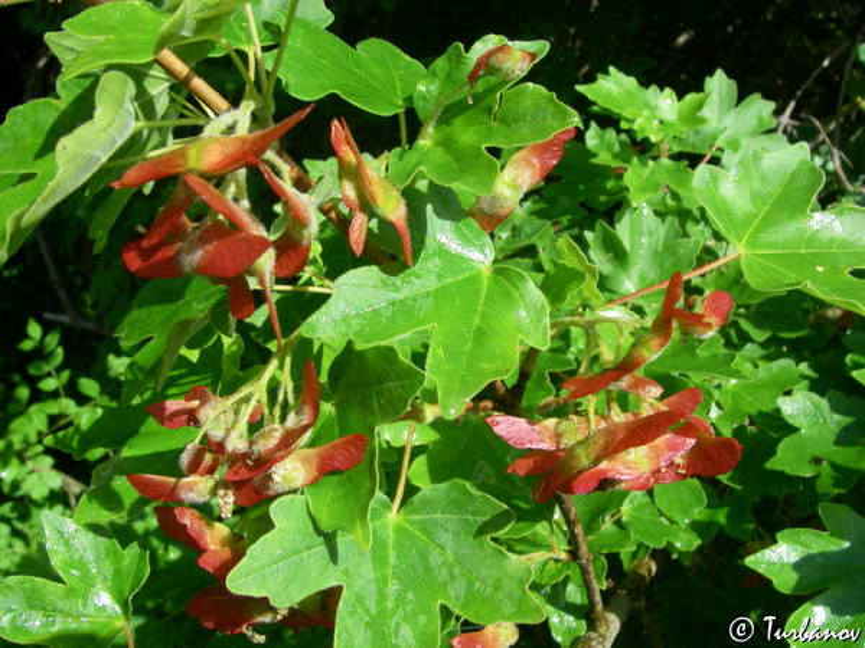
how about the reddish seed wing at <229, 611>, is it farther than 60 cm from the camera
(yes/no)
Answer:
No
So how far away from us is point <130, 414> in this picture, in cm? A rough figure will do.
Answer:
31
What's the depth of point <404, 520> in this frame, in cm? A rough figure will do.
Answer:
28
